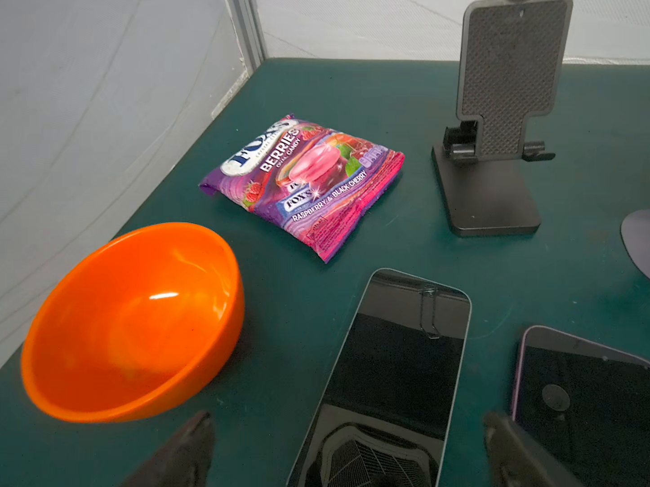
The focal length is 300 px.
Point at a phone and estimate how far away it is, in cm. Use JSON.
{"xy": [362, 480], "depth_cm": 15.6}
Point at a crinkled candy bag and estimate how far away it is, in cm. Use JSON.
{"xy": [309, 176], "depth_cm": 26.6}
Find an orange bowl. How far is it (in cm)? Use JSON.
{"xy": [135, 330], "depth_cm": 19.1}
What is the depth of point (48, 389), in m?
0.142
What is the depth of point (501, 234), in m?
0.245
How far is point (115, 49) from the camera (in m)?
0.300
